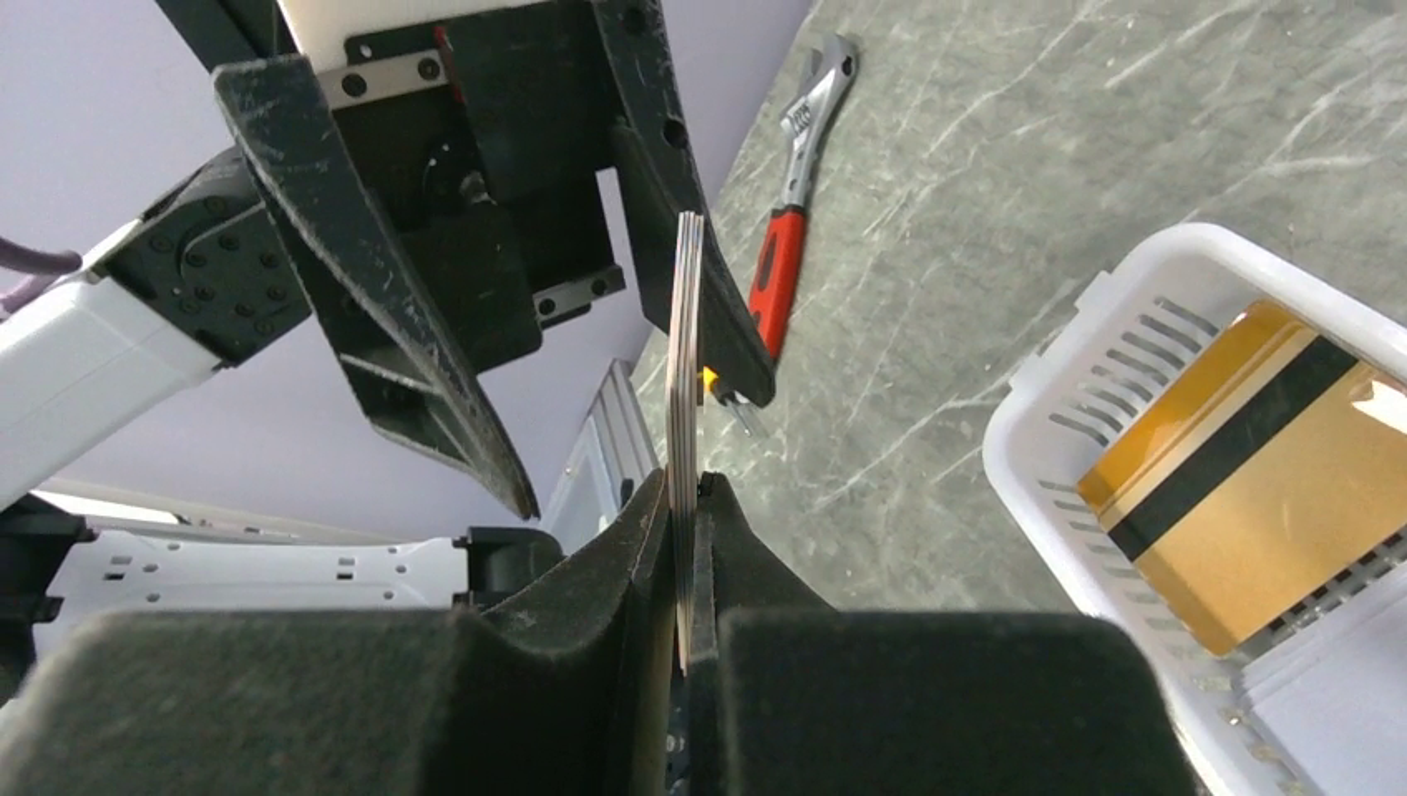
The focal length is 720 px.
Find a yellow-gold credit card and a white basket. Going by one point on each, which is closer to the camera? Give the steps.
Yellow-gold credit card: at (1243, 493), depth ≈ 20.9 cm
White basket: at (1155, 307), depth ≈ 23.2 cm
Comparison: 20.9 < 23.2
Closer: yellow-gold credit card
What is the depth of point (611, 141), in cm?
21.7
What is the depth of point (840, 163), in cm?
46.1
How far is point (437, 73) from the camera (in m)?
0.194
